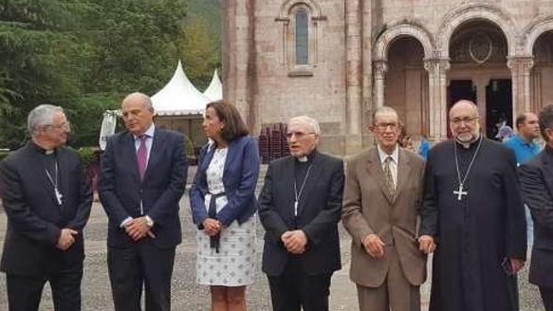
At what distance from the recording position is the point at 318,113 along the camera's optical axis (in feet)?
96.6

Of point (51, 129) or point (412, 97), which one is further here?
point (412, 97)

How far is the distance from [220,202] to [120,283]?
999 millimetres

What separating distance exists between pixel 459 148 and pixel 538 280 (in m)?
1.01

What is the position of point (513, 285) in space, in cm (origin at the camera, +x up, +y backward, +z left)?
(-87, -496, -158)

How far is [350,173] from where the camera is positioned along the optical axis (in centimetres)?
528

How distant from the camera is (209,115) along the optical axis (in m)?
5.69

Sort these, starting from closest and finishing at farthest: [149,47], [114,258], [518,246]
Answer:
[518,246], [114,258], [149,47]

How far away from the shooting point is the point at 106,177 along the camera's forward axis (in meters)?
5.85

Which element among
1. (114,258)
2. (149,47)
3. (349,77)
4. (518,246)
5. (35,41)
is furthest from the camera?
(149,47)

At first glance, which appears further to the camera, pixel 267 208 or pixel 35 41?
pixel 35 41

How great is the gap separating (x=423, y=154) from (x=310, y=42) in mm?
14268

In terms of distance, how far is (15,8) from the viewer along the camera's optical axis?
25683 millimetres

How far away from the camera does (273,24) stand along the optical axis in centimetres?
2983

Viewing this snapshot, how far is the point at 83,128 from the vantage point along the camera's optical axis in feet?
106

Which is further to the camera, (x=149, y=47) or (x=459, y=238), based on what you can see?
(x=149, y=47)

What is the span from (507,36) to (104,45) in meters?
30.9

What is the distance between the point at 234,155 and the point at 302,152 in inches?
21.8

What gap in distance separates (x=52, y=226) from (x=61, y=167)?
1.58ft

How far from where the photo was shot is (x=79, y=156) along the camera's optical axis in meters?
5.99

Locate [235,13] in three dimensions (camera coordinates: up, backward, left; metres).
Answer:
(5.49, -29.81, 1.56)

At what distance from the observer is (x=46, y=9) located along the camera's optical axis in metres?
25.8

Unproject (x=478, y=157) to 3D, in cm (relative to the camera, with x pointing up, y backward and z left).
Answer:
(-1, -501, -135)
